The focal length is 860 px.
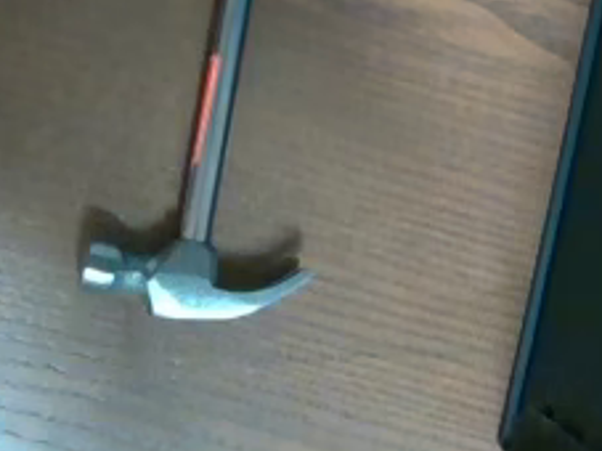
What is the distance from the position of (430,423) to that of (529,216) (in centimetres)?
7.2

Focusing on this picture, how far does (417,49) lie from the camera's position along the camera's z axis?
0.286 metres

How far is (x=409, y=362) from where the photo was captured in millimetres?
284

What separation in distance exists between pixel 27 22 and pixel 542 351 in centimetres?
18.4

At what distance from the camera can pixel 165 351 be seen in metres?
0.259

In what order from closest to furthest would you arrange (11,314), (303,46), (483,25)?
(11,314) < (303,46) < (483,25)

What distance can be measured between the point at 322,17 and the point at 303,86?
23 millimetres

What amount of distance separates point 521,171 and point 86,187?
0.139 metres

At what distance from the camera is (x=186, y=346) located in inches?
10.28

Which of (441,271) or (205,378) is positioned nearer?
(205,378)

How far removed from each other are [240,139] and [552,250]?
0.104 m

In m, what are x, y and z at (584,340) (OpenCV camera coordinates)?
(0.076, 0.031, 0.271)

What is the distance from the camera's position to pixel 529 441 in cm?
10.4

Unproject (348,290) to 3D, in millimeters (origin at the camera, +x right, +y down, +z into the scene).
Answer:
(13, 19, 278)

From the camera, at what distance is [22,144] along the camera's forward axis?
0.244 m

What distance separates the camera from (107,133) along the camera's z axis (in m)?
0.253

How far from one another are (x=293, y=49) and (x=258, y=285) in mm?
74

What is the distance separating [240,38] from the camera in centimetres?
25.9

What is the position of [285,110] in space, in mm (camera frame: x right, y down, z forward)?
(-6, -36, 271)

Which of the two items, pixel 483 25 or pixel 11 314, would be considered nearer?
pixel 11 314

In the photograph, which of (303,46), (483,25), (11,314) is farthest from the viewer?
(483,25)

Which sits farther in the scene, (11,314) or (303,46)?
(303,46)

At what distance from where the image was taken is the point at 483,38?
29.3 cm
